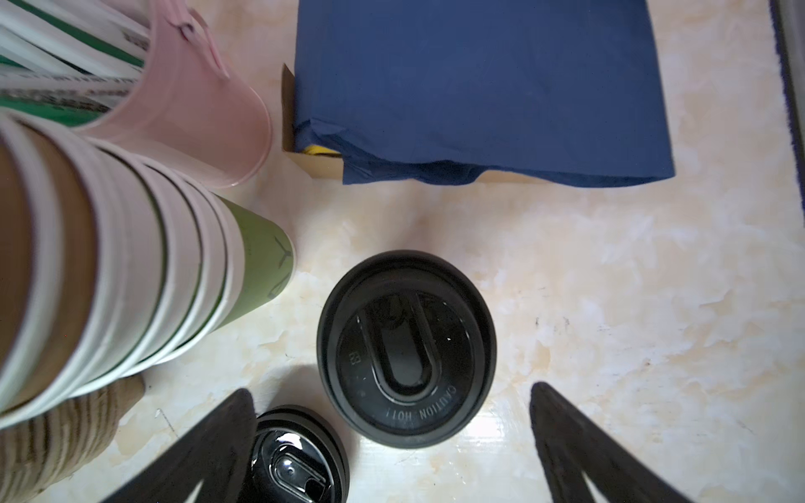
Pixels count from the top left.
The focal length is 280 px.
- Give the lateral move that would center the gripper on the black lid near (406,330).
- Right: 6mm
- Report the distance the black lid near (406,330) lies ahead of the fingertips along the gripper's heading.
[A] 8mm [B] 4mm [C] 17mm [D] 36mm
- D
